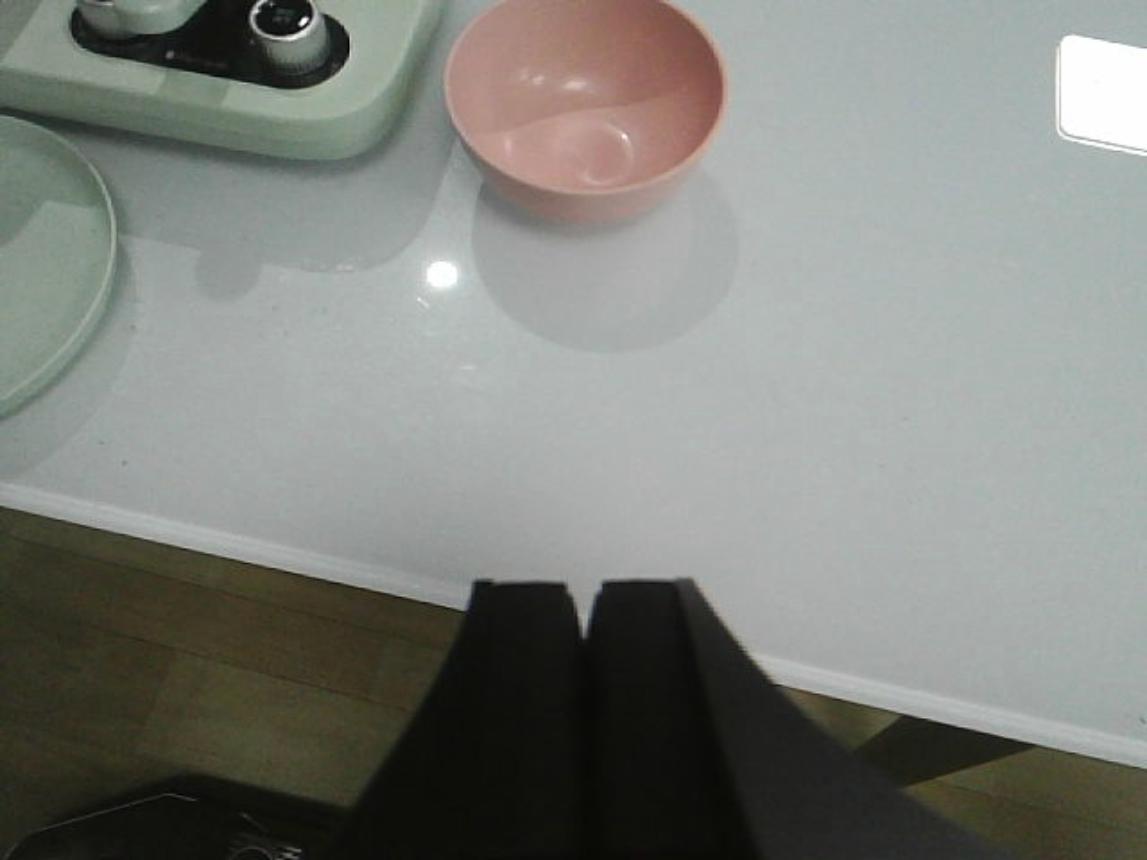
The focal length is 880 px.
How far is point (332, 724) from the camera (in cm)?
106.7
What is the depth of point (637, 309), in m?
0.434
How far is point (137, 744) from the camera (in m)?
1.053
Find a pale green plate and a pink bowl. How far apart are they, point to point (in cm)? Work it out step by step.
Pale green plate: at (58, 219), depth: about 43.6 cm
Pink bowl: at (586, 103), depth: about 46.0 cm
Gap across the image: about 26.8 cm
Depth gap = 46.0 - 43.6 = 2.4 cm
Distance = sqrt(gap across the image^2 + depth gap^2) = sqrt(26.8^2 + 2.4^2) = 26.9 cm
